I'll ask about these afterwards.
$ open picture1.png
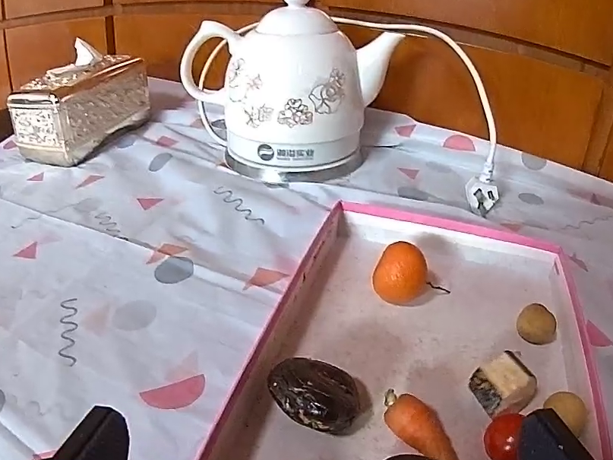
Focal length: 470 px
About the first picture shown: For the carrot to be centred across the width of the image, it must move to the left.
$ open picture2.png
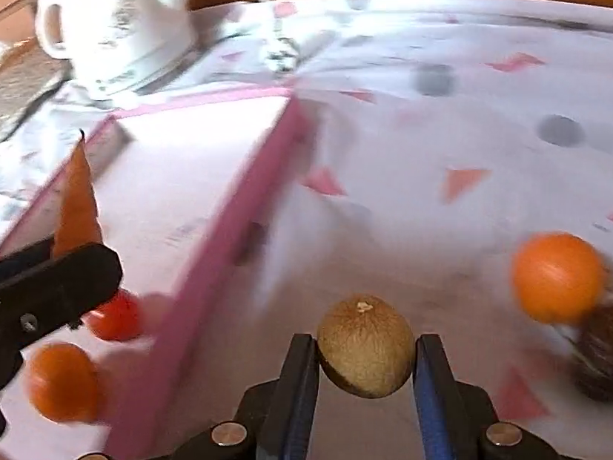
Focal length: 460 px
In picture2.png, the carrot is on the left.
